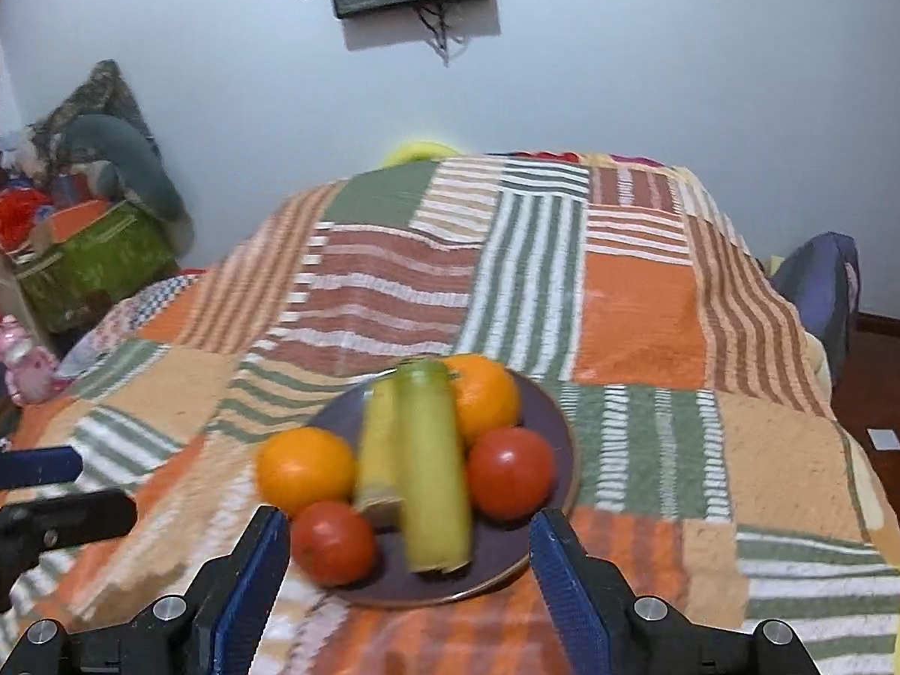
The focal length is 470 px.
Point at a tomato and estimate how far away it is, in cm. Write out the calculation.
Position in the image: (509, 467)
Edges: (507, 428), (516, 519)
Apparent size = sqrt((516 - 507)**2 + (519 - 428)**2) = 91 px
Real size ~ 4.8 cm
Depth = focal length * real size / apparent size = 470 * 4.8 / 91 = 24.8 cm
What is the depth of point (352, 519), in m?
0.23
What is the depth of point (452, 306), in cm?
43.3
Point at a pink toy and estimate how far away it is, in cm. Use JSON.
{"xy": [30, 365], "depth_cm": 73.4}
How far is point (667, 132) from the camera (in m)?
0.93
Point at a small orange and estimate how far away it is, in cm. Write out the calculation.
Position in the image: (305, 467)
Edges: (257, 484), (352, 452)
Apparent size = sqrt((352 - 257)**2 + (484 - 452)**2) = 100 px
Real size ~ 6.0 cm
Depth = focal length * real size / apparent size = 470 * 6.0 / 100 = 28.2 cm
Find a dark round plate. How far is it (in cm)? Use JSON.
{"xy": [501, 548], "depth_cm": 23.0}
